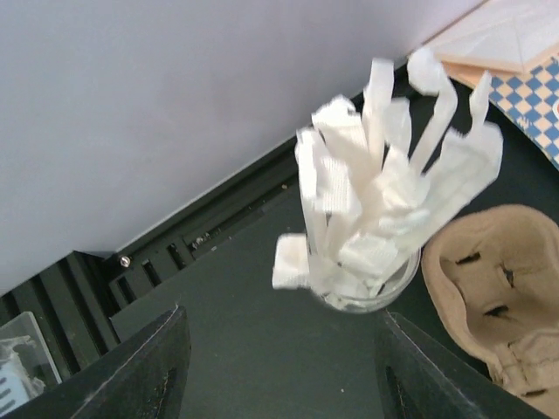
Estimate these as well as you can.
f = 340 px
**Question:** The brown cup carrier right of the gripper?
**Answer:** Yes

